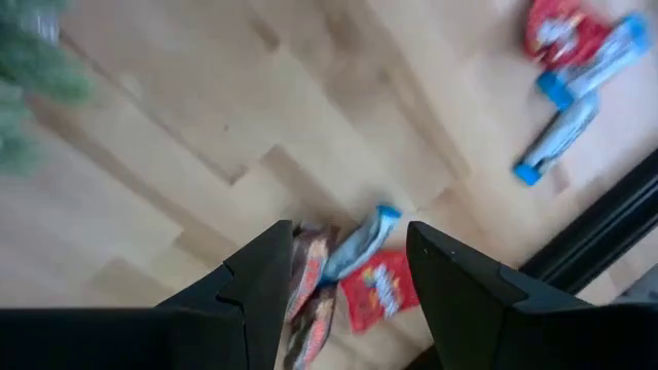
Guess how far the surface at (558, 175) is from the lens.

Depth: 31.7 centimetres.

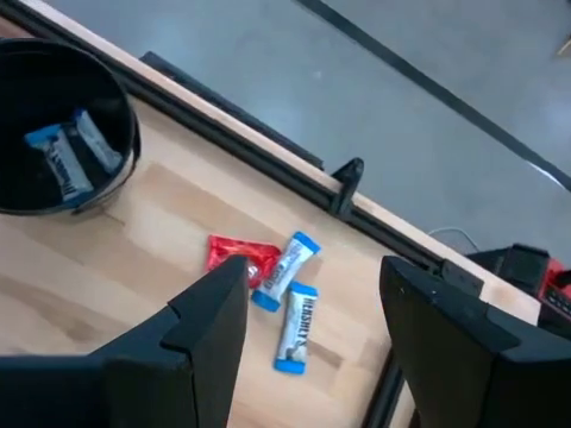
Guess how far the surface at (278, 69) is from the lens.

Depth: 148.1 centimetres.

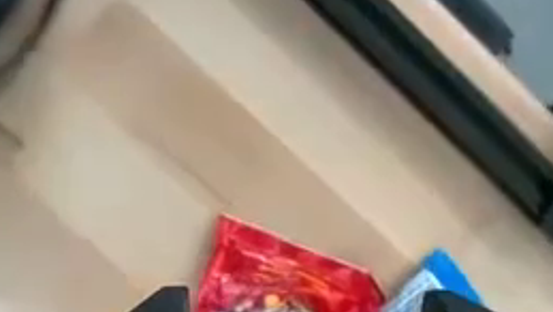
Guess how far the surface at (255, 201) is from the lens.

Depth: 30.4 centimetres.

